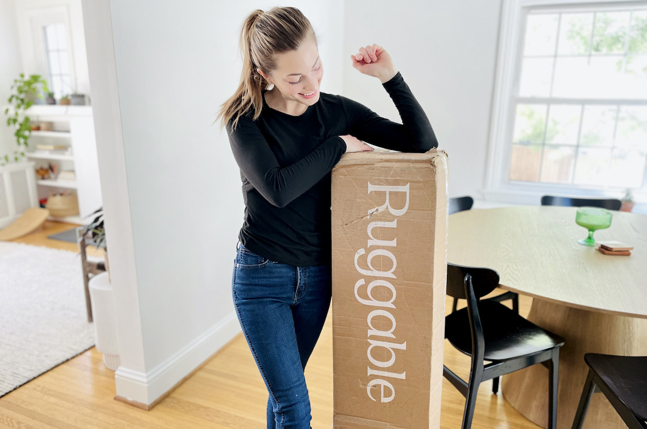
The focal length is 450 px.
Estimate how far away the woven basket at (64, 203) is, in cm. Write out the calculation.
Edge pixels: (45, 205), (78, 205)
Physical size ≈ 37.1 cm
Apparent size = 78 - 45 = 33 px
Distance = focal length × physical size / apparent size = 450 × 37.1 / 33 = 505.9 cm
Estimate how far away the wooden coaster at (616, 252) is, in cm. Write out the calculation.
Edge pixels: (597, 249), (631, 254)
Physical size ≈ 14.4 cm
Apparent size = √((631 - 597)² + (254 - 249)²) = 34 px
Distance = focal length × physical size / apparent size = 450 × 14.4 / 34 = 190.6 cm
